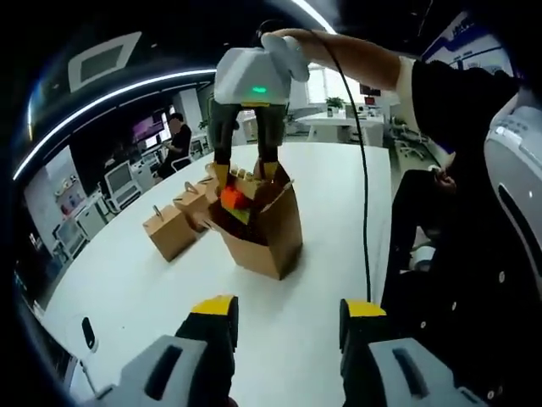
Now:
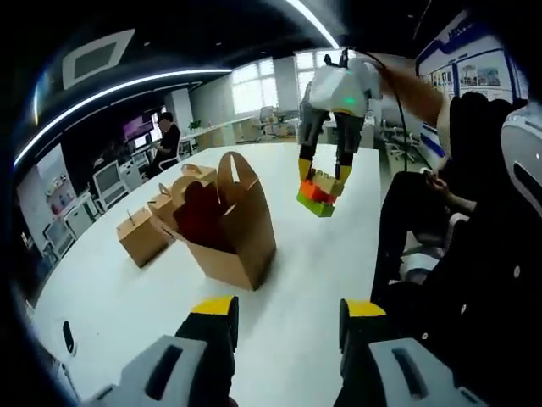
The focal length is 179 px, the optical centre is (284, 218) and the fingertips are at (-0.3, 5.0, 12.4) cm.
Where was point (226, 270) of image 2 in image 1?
[257, 261]
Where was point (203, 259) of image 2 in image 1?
[237, 250]
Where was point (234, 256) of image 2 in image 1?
[266, 248]
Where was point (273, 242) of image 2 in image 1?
[300, 236]
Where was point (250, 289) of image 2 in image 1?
[277, 279]
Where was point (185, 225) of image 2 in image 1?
[220, 220]
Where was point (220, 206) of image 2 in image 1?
[252, 203]
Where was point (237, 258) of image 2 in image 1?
[268, 250]
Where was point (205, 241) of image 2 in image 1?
[240, 233]
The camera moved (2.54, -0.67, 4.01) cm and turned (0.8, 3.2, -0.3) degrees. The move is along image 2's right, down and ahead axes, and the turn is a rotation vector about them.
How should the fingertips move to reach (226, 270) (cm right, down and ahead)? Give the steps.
Match in image 1: (257, 261)
Lens distortion: too large to triangulate
Depth ≈ 23.4 cm
Right of the camera ≈ -8.1 cm
Down from the camera ≈ 7.3 cm
Offset = (right, down, depth) − fingertips = (-8.1, 7.3, 23.4) − (-0.3, 5.0, 12.4) = (-7.8, 2.3, 11.0) cm
Is that point where the fingertips would close? no
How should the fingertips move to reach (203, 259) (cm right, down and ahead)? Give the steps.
Match in image 1: (237, 250)
Lens distortion: too large to triangulate
Depth ≈ 23.6 cm
Right of the camera ≈ -11.7 cm
Down from the camera ≈ 5.8 cm
Offset = (right, down, depth) − fingertips = (-11.7, 5.8, 23.6) − (-0.3, 5.0, 12.4) = (-11.4, 0.8, 11.2) cm
Is that point where the fingertips would close? no
